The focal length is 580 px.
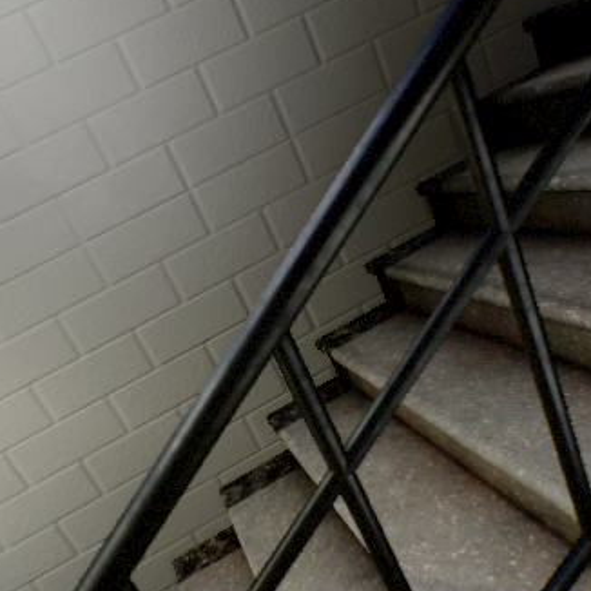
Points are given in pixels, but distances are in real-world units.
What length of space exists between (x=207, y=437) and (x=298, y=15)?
1.79 metres

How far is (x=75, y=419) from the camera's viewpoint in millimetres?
1992

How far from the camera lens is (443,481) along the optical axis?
4.83 ft

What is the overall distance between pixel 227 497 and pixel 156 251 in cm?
95

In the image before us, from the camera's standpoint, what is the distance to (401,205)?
2.28 metres

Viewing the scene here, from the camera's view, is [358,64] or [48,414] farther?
[358,64]

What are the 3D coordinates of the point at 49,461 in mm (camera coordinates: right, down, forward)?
(-890, 604, 1983)

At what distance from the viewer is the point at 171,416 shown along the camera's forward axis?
2.10 meters

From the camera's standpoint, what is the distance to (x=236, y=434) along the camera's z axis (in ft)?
7.21

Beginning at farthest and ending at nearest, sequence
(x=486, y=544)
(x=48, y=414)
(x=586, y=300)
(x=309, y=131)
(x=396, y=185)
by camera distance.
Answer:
(x=396, y=185) > (x=309, y=131) > (x=48, y=414) > (x=586, y=300) > (x=486, y=544)

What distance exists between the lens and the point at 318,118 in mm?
2127

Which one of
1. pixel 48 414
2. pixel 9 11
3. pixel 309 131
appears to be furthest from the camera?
pixel 309 131

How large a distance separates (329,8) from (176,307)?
3.70 feet

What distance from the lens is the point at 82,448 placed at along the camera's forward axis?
6.61 feet

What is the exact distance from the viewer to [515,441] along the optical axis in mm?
1236

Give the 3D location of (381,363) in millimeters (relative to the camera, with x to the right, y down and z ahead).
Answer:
(265, 225, 1834)

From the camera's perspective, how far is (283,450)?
2.27 meters

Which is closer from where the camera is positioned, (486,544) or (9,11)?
(486,544)

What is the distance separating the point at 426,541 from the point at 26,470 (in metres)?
1.43

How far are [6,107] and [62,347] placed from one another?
0.77 meters

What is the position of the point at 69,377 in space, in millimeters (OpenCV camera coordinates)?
(-796, 297, 1968)

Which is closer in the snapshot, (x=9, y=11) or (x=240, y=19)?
(x=9, y=11)

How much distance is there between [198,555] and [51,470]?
25.8 inches
